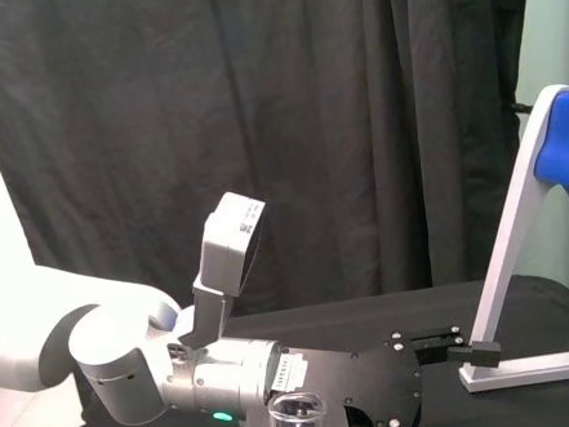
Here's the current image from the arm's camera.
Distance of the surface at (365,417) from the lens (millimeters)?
Roughly 308 millimeters from the viewpoint.

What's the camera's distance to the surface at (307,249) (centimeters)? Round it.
Somewhere near 121 centimeters.

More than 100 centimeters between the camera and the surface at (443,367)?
no

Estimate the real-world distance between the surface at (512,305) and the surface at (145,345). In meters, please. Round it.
Estimated: 0.48 meters.

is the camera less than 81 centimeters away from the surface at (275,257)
no

